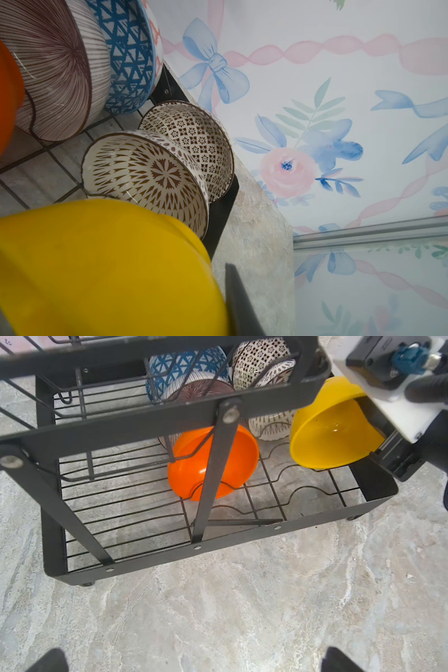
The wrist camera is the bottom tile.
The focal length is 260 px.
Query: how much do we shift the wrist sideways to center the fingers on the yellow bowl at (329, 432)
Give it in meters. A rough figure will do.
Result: That's 0.16m to the right.
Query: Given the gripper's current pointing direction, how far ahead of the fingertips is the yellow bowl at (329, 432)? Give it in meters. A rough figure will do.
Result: Roughly 0.25m.
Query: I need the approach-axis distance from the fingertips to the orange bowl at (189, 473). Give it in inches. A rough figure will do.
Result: That'd be 10in.
